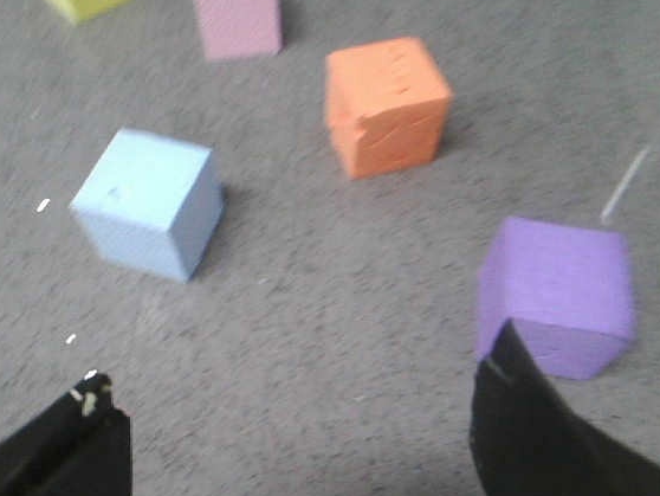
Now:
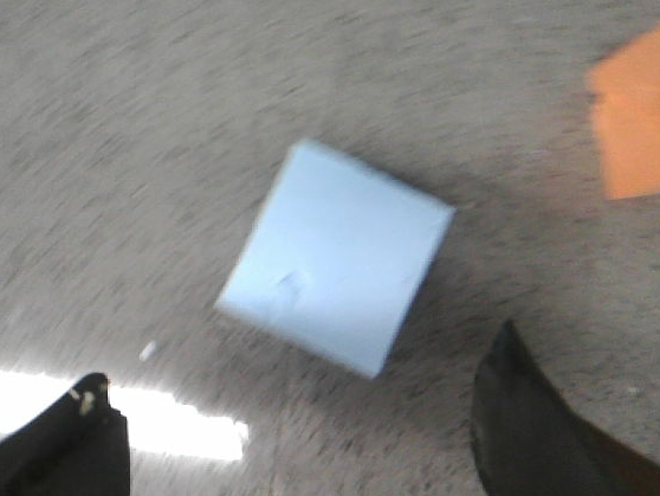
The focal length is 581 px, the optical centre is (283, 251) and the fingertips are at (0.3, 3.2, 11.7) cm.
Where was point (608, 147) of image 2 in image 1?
[343, 153]
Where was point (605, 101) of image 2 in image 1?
[335, 129]
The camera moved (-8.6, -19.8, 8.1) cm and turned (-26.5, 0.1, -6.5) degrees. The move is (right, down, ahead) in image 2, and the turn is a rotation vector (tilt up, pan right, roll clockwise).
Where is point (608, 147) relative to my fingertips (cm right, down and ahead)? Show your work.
In image 1: (343, 153)
Lens distortion: small
With the camera's turn undone = (343, 153) rotated by (26.5, -0.1, 6.5) degrees = (386, -161)
Shift in y = -161 − 147 = -308 px
Pixels from centre = -161 − 251 = -412 px
Depth = (focal length × move down − pixels from centre × move ahead) ÷ shift = (581 × (-19.8) − (-412) × 8.1) ÷ (-308) = (-11503.8 − (-3337.2)) ÷ (-308) = -8166.6 ÷ (-308) = 26.5 cm
Right of the camera ≈ 14.6 cm
Down from the camera ≈ -4.7 cm
Offset = (right, down, depth) − fingertips = (14.6, -4.7, 26.5) − (0.3, 3.2, 11.7) = (14.3, -7.9, 14.8) cm
Is that point where the fingertips would close? no
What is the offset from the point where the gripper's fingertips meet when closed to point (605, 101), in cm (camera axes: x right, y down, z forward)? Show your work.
In image 1: (335, 129)
Lens distortion: small
With the camera's turn undone = (335, 129) rotated by (26.5, -0.1, 6.5) degrees = (381, -199)
Shift in y = -199 − 101 = -300 px
Pixels from centre = -199 − 251 = -450 px
Depth = (focal length × move down − pixels from centre × move ahead) ÷ shift = (581 × (-19.8) − (-450) × 8.1) ÷ (-300) = (-11503.8 − (-3645)) ÷ (-300) = -7858.8 ÷ (-300) = 26.2 cm
Right of the camera ≈ 14.3 cm
Down from the camera ≈ -6.7 cm
Offset = (right, down, depth) − fingertips = (14.3, -6.7, 26.2) − (0.3, 3.2, 11.7) = (14.0, -9.9, 14.5) cm
Is that point where the fingertips would close? no
